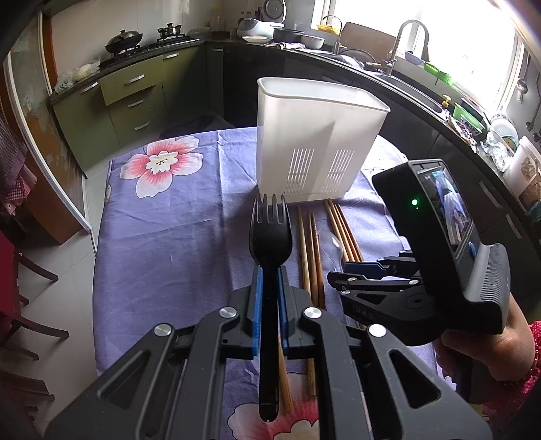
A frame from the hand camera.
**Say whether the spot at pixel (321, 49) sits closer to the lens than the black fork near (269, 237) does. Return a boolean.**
False

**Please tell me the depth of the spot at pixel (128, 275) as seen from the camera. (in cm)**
21.2 cm

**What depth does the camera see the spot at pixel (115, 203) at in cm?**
27.2 cm

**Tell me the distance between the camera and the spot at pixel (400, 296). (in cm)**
10.9 cm

